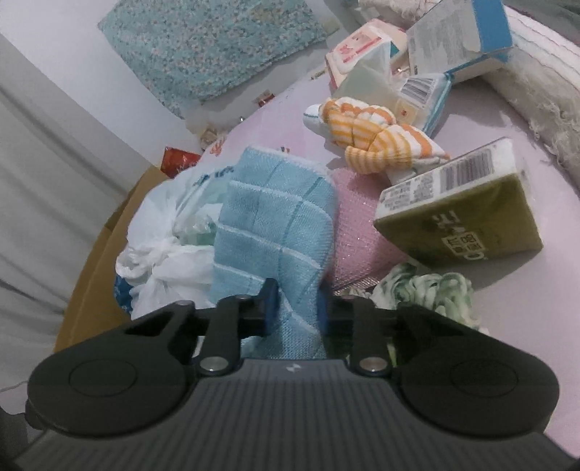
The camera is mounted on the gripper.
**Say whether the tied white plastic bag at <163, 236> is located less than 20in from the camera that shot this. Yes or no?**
Yes

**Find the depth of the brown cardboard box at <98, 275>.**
Roughly 12.0in

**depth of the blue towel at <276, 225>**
Roughly 5.4in

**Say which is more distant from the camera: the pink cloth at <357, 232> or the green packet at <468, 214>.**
The pink cloth

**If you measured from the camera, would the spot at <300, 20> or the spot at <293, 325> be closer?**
The spot at <293, 325>

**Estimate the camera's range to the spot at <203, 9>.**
Roughly 45.2in

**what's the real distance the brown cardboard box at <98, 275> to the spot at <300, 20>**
Roughly 63.4in

